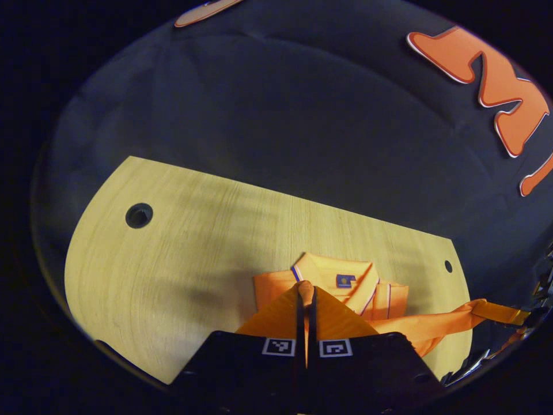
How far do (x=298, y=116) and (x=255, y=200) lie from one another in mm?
207

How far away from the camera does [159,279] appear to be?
217mm

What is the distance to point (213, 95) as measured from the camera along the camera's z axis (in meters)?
0.21

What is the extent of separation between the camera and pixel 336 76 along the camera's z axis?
0.17m

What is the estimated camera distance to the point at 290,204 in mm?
391

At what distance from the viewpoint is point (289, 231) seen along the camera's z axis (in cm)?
34.6

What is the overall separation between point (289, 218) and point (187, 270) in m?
0.22

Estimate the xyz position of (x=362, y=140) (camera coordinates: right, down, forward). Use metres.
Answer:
(0.129, -0.119, 0.245)

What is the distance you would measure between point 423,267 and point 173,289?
58.1 centimetres

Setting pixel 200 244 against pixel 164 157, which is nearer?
pixel 200 244

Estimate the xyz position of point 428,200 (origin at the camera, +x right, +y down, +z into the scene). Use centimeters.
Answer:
(35.7, -2.2, 32.7)

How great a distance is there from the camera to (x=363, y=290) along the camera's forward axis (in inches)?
10.98

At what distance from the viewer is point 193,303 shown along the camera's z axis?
0.21m

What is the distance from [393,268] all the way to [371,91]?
0.41 m

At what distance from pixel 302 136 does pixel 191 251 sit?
26.6 centimetres

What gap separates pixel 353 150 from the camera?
0.27 m

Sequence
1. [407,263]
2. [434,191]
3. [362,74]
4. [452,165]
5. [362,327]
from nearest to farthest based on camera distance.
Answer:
[362,327], [362,74], [452,165], [434,191], [407,263]

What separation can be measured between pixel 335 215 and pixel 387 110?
282mm

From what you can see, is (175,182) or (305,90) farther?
(175,182)

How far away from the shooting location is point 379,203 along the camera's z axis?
37.6cm

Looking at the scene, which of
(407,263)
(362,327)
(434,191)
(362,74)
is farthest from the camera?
(407,263)

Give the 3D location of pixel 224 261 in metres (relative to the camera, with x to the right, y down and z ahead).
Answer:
(-0.084, 0.095, 0.272)

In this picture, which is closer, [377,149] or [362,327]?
[362,327]
